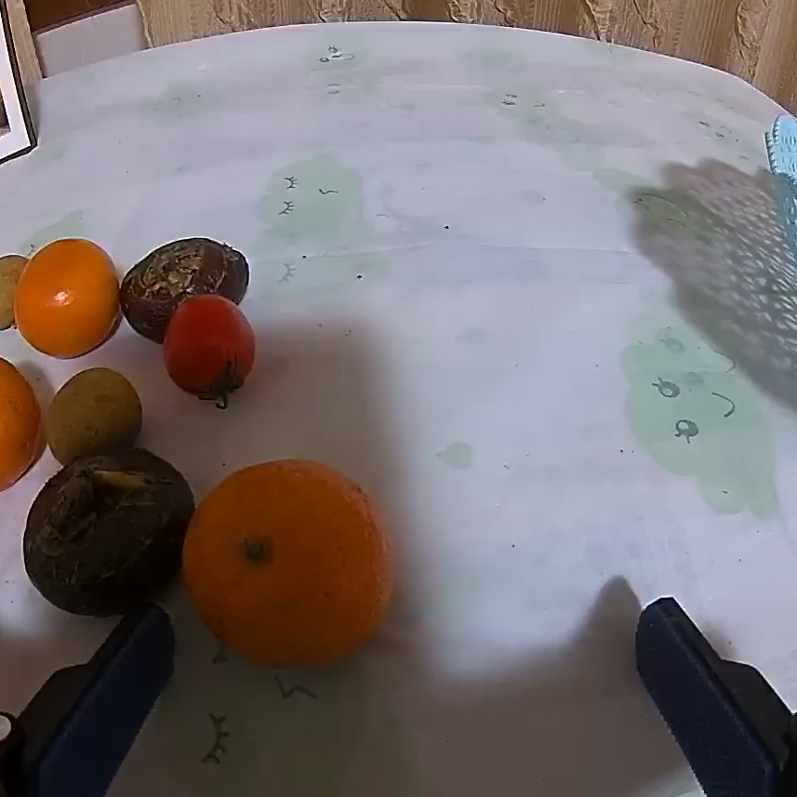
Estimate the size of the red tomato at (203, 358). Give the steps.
Actual size ≈ 2.6 cm
Endpoints: (188, 391), (231, 302)
Apparent size = sqrt((231 - 188)^2 + (391 - 302)^2) = 99 px
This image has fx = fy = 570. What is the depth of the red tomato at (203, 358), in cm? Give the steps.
Distance = focal length * actual size / apparent size = 570 * 2.6 / 99 = 15.0 cm
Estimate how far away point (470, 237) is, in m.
0.197
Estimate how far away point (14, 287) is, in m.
0.168
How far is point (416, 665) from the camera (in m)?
0.110
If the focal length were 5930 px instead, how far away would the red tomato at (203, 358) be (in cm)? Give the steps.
Distance = focal length * actual size / apparent size = 5930 * 2.6 / 99 = 155.7 cm
